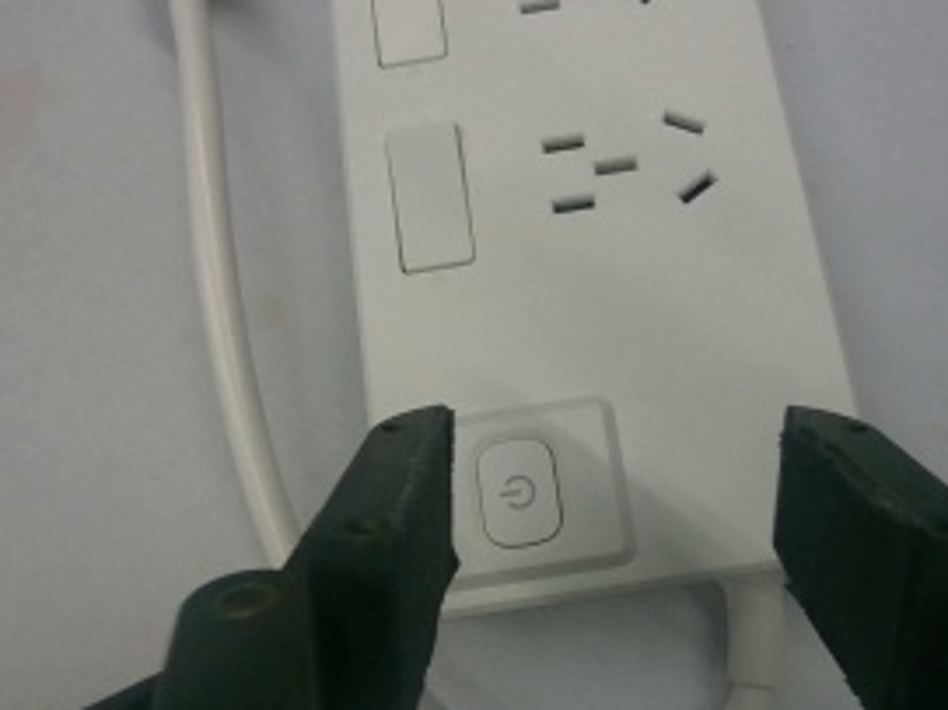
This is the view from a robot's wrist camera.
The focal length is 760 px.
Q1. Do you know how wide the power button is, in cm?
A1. 1.3 cm

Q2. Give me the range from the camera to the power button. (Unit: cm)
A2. 13.0 cm

